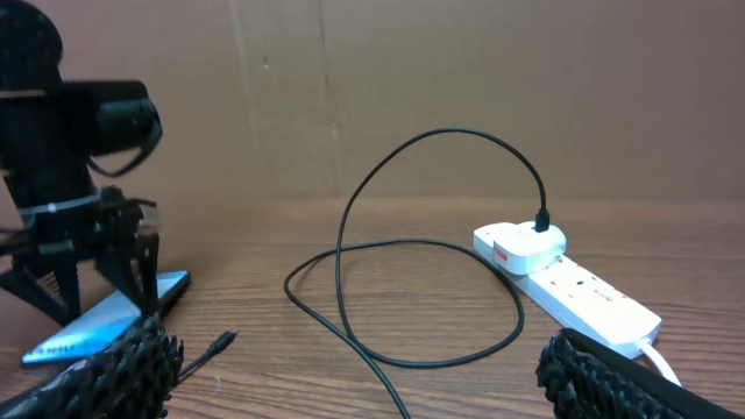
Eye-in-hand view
[INFO] TCP lateral offset to the phone at 106,320: Left 25.3 cm
[INFO] forward distance from the jaw tips along the gripper's pointing direction to the strip at 582,296: 21.3 cm
[INFO] the strip at 582,296 offset from gripper (L/R): Right 19.7 cm
[INFO] TCP advance needed to reach the phone at 106,320: 20.7 cm
